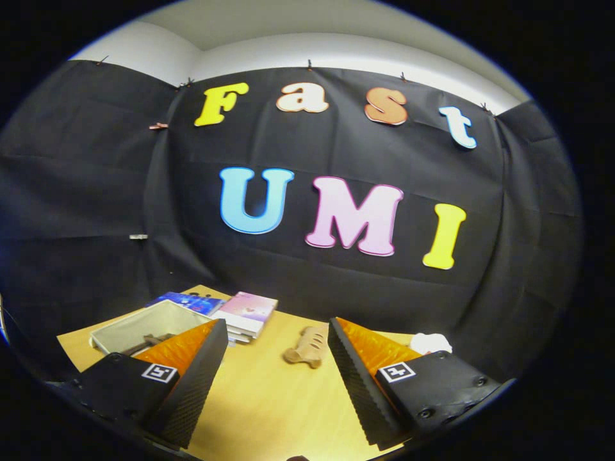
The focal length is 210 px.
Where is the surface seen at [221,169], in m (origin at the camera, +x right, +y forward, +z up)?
(-0.399, 0.907, 0.338)

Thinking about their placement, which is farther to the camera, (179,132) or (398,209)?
(179,132)

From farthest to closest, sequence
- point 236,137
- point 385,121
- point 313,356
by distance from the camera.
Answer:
point 236,137 > point 385,121 > point 313,356

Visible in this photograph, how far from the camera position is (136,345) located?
312mm

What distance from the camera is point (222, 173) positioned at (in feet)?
2.97

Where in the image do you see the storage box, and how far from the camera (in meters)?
(148, 326), 0.377 meters

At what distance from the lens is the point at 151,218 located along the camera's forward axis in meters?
0.96

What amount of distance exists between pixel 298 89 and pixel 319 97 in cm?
13.0

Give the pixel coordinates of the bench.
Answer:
(264, 410)

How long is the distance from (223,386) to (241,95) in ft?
4.50

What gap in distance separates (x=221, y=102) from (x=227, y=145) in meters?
0.35

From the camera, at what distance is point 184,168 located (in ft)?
3.15

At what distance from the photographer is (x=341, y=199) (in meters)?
0.80

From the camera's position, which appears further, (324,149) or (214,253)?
(214,253)

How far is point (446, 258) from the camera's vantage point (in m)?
0.72

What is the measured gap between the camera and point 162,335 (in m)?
0.42

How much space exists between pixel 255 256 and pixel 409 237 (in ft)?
2.15

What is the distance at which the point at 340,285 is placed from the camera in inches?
32.42

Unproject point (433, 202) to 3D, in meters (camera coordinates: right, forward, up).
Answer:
(0.502, 0.721, 0.132)
